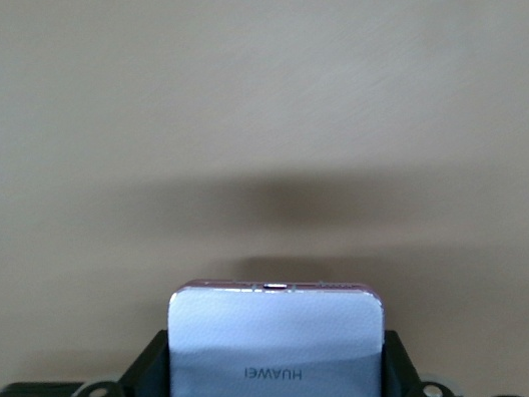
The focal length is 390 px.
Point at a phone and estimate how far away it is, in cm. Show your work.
Pixel: (271, 357)
Opposite edges: (170, 356), (381, 356)
Apparent span = 381 - 170 = 211 px
Physical span ~ 7.1 cm
Depth = focal length * physical span / apparent span = 390 * 7.1 / 211 = 13.1 cm
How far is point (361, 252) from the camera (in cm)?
20.0
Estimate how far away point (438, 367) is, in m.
0.210
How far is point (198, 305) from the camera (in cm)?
13.1
